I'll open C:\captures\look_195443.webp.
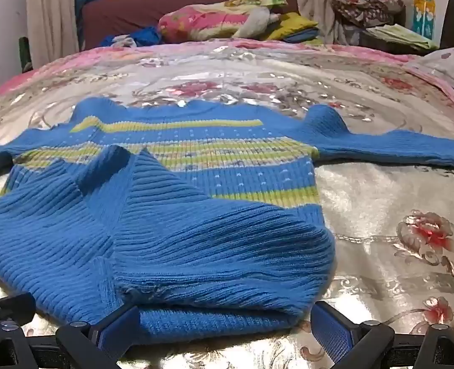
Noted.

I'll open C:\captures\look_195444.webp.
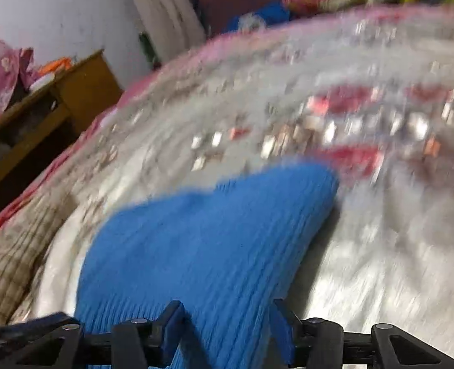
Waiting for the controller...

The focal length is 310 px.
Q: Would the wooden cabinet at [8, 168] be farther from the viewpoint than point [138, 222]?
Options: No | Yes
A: Yes
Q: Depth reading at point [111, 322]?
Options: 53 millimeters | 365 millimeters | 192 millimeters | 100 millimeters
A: 192 millimeters
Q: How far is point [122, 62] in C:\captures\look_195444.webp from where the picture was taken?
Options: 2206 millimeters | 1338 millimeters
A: 2206 millimeters
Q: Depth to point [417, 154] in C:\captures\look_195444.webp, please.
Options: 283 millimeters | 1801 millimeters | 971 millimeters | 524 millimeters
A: 283 millimeters
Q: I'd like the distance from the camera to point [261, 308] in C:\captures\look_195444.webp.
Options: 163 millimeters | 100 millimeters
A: 163 millimeters
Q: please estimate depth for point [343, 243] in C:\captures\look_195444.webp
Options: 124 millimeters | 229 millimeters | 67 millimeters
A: 229 millimeters
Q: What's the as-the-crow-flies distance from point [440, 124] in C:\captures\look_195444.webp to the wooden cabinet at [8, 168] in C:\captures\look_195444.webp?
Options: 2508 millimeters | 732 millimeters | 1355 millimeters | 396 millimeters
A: 1355 millimeters
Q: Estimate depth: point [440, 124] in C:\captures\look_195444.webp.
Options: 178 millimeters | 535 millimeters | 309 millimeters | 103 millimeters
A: 309 millimeters
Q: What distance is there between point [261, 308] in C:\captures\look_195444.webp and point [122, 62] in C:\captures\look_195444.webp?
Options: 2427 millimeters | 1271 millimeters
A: 2427 millimeters
